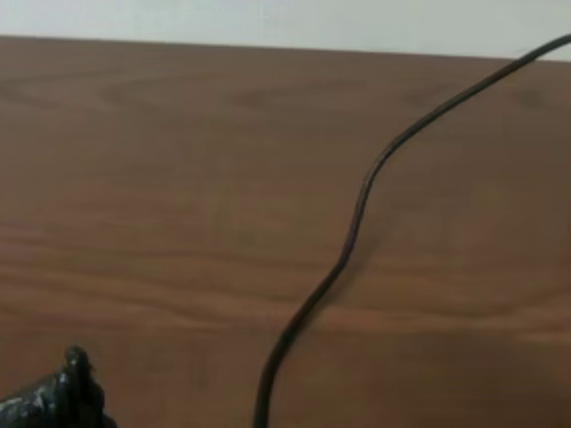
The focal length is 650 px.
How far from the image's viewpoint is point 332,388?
292 mm

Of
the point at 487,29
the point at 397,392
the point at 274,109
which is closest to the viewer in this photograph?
the point at 397,392

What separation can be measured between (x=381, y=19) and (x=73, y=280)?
35.5 cm

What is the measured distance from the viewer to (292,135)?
47.8cm

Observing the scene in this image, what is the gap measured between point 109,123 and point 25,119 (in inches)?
2.46

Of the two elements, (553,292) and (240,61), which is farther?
(240,61)

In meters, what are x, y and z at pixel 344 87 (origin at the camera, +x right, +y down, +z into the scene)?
(0.051, -0.105, 0.540)

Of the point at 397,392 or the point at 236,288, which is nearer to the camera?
the point at 397,392

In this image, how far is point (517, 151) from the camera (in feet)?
1.447

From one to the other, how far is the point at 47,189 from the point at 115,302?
125 mm

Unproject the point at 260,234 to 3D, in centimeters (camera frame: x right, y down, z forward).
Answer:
(-1.2, 1.1, 38.6)

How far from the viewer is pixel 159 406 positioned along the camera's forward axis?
0.963ft

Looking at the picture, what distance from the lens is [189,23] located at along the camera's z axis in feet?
2.009

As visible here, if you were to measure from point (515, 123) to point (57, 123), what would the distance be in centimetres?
33.9

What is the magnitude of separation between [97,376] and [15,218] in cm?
14.7

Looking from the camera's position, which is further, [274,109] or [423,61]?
[423,61]

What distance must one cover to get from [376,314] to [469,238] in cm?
8.1

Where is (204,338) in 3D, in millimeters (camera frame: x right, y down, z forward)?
(-36, 58, 324)

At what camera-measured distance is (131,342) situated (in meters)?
0.326

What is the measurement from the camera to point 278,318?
12.99 inches

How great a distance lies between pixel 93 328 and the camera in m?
0.336

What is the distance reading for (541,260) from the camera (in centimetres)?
34.7

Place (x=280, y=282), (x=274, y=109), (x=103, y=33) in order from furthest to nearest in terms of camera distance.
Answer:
(x=103, y=33)
(x=274, y=109)
(x=280, y=282)
